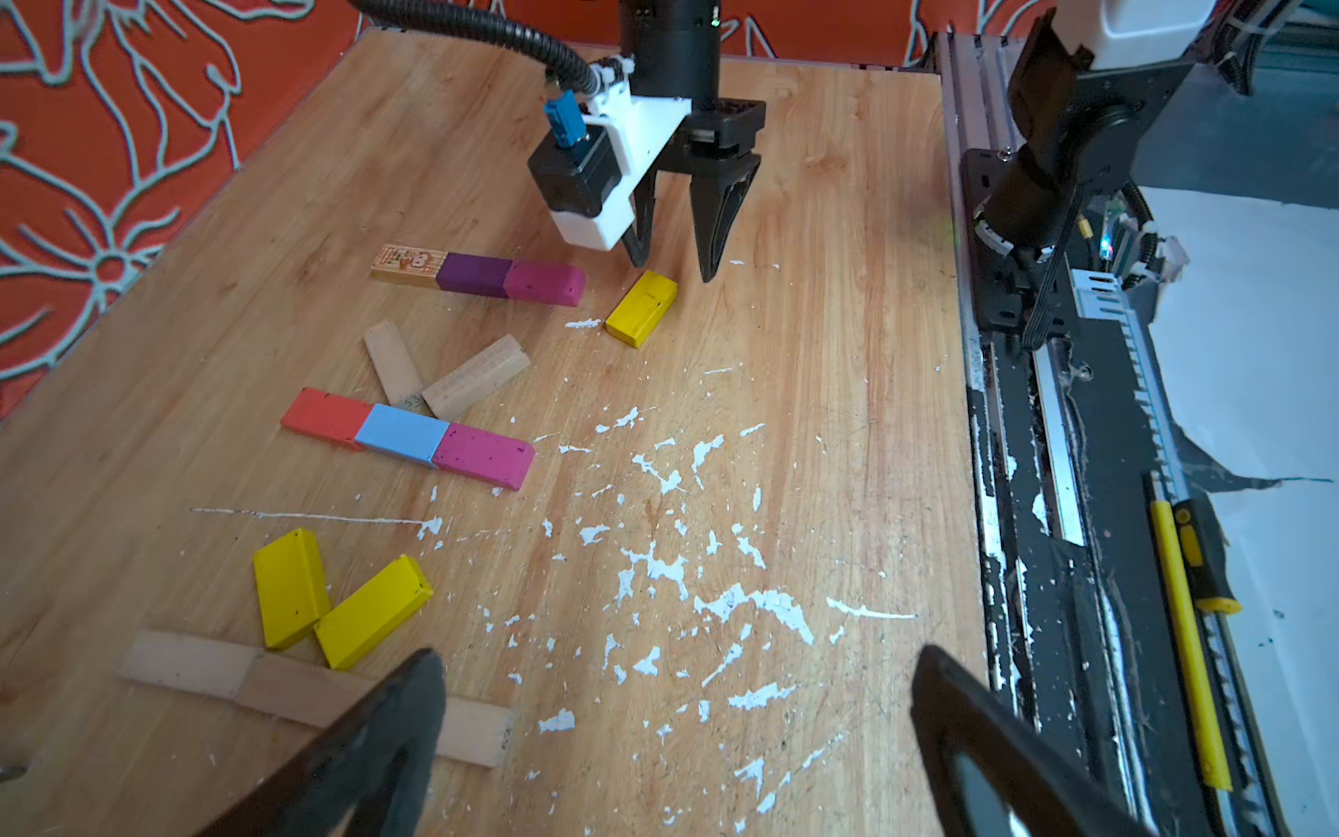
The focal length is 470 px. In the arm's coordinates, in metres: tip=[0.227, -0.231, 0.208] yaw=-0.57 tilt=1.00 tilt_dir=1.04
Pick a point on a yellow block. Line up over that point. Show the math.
Yellow block: at (291, 587)
Spot straight below the gripper: (699, 685)
Error right in the image ~ -0.245 m
Error up in the image ~ 0.050 m
Image right, in the arm's axes = (cos(yaw), sin(yaw)) = (cos(-0.57), sin(-0.57)) = (0.842, -0.540)
Image up, in the arm's axes = (-sin(yaw), cos(yaw)) = (0.540, 0.842)
Move = error right * image right + error up * image up = -0.245 * (0.842, -0.540) + 0.050 * (0.540, 0.842) = (-0.179, 0.174) m
Goal = tip + move = (0.227, -0.231) + (-0.179, 0.174) = (0.048, -0.057) m
Distance to move = sqrt((-0.179)**2 + 0.174**2) = 0.250 m
Lined up to begin with (within 0.02 m)? 0.250 >= 0.02, so no
